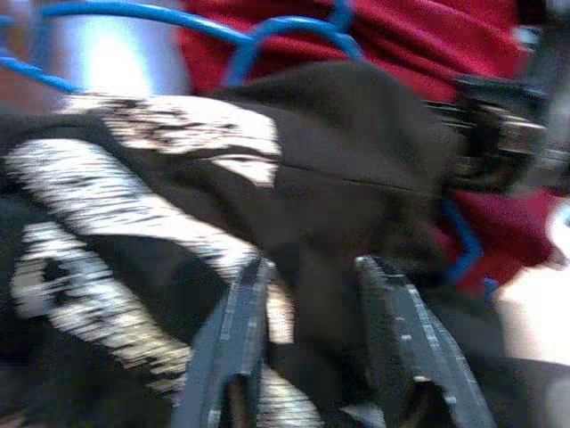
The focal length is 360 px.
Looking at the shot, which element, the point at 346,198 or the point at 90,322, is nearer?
the point at 90,322

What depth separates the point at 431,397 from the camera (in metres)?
0.061

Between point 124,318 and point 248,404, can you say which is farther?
point 124,318

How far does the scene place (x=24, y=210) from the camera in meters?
0.101

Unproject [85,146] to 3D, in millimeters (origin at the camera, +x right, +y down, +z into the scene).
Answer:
(-60, -20, 108)

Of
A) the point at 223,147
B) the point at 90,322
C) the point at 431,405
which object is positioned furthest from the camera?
the point at 223,147

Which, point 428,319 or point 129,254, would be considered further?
point 129,254

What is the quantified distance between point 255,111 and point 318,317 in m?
0.080

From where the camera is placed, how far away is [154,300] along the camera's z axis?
0.100 metres

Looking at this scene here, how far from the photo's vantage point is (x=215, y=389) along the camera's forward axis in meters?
0.062

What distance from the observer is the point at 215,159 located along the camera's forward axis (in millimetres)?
127

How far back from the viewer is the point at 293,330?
114 millimetres

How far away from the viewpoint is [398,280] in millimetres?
84

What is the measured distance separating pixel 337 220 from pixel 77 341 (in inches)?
3.55

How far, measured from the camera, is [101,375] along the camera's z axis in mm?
95

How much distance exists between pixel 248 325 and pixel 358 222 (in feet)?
0.257

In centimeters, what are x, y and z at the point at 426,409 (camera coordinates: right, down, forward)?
(2.4, 3.4, 6.3)

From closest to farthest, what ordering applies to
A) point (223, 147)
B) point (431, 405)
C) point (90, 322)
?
point (431, 405), point (90, 322), point (223, 147)

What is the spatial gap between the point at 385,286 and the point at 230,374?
0.038m

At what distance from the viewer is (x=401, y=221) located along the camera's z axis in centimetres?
14.5

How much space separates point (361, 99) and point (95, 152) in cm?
10.0

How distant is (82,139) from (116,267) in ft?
0.133

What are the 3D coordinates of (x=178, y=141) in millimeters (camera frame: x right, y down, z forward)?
(-45, -30, 149)
